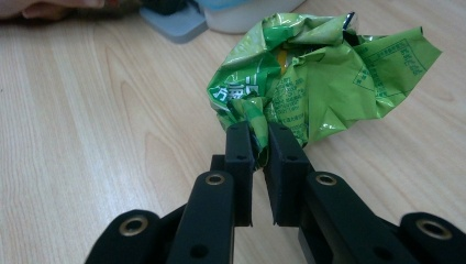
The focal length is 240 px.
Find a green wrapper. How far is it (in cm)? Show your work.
Location: (312, 77)
Edge pixels: (303, 15), (343, 129)
Size in the image = √((343 - 303)² + (129 - 15)²) = 121 px
True size ≈ 6.3 cm
Distance = focal length × true size / size in the image = 240 × 6.3 / 121 = 12.5 cm
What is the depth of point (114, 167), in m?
0.17
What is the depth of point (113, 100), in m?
0.20
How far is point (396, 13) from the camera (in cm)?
24.4
